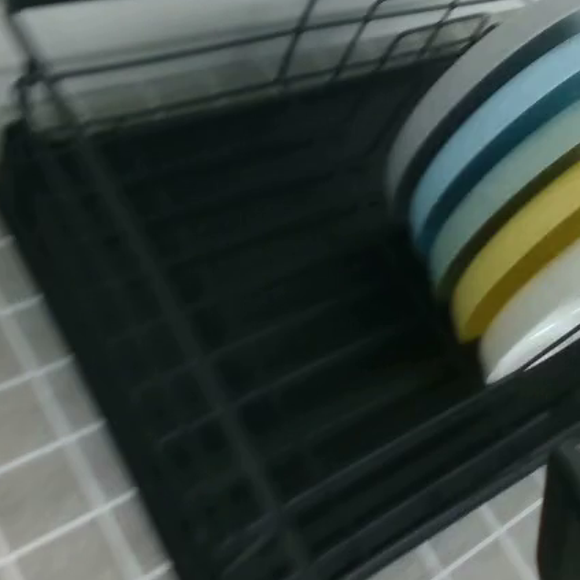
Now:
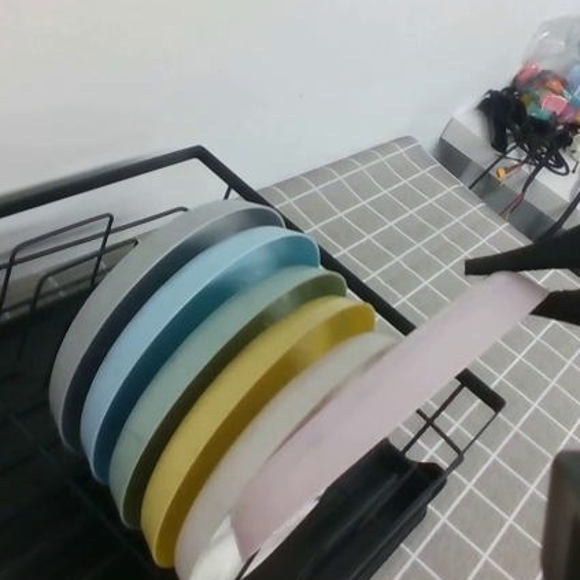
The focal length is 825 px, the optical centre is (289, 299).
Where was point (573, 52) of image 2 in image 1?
out of view
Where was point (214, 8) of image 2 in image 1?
out of view
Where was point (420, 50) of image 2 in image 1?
out of view
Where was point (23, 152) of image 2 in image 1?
out of view
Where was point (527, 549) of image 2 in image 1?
out of view
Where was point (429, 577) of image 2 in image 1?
out of view
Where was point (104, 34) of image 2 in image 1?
out of view
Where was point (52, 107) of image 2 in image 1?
out of view
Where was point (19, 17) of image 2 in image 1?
out of view
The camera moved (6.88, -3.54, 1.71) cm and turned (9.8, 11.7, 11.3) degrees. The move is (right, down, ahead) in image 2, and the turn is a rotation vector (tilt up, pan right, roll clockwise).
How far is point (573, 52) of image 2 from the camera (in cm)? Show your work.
Same point in image 1: out of view, so can't triangulate
Depth ≈ 88.9 cm
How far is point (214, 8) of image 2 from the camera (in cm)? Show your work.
Same point in image 1: out of view, so can't triangulate
Depth ≈ 49.4 cm
